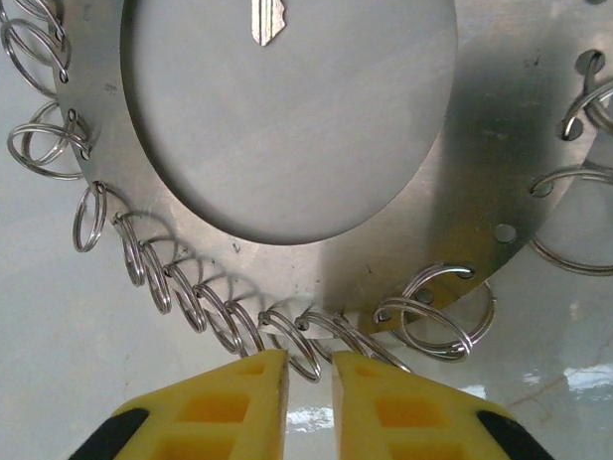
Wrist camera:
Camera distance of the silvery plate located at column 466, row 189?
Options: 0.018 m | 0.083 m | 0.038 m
0.083 m
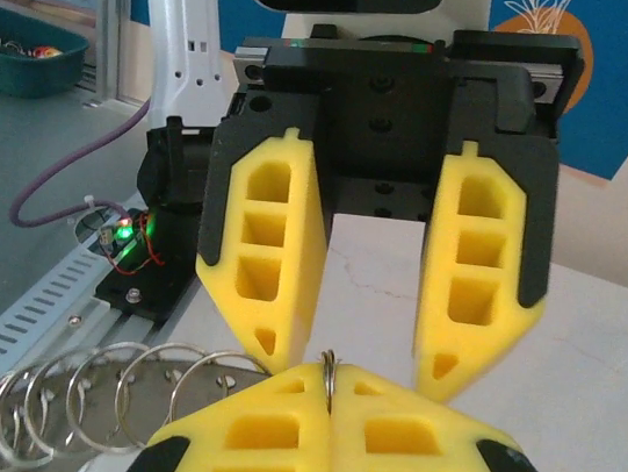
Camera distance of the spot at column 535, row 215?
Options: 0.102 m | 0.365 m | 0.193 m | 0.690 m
0.102 m
